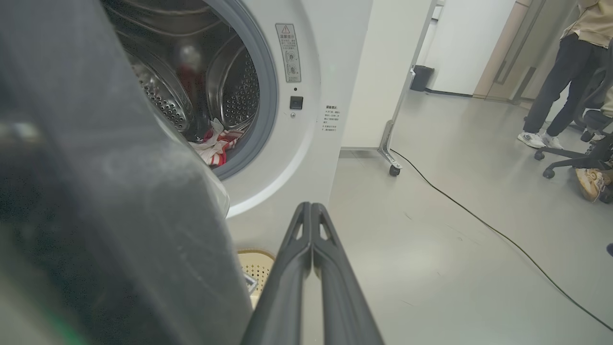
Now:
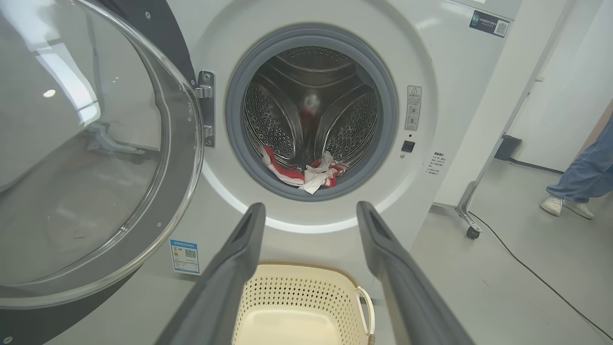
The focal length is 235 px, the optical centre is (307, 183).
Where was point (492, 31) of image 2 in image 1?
out of view
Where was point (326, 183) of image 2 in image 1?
[214, 161]
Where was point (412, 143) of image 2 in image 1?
[300, 99]
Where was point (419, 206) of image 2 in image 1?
[325, 166]
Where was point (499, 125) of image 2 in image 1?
[406, 59]
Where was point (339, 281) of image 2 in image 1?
[261, 261]
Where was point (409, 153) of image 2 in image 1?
[299, 111]
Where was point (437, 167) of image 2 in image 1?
[333, 122]
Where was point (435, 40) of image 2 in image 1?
out of view
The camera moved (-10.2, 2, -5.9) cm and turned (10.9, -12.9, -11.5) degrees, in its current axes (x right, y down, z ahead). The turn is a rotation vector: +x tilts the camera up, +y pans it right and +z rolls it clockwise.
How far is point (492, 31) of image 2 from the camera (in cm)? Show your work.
In image 1: out of view, so can't triangulate
Estimated depth ≈ 33.6 cm
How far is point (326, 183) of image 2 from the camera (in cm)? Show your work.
In image 1: (214, 161)
Lens distortion: small
Without the rotation = (214, 161) rotated by (-10.9, 12.9, 11.5) degrees = (273, 194)
Parallax in x = 273 - 326 = -53 px
Pixels from centre = 273 - 307 = -34 px
Depth = (focal length × move right - pixels from centre × move ahead) / parallax = (235 × (-10.2) - (-34) × (-5.9)) / (-53) = (-2397 - 200.6) / (-53) = -2597.6 / (-53) = 49.0 cm
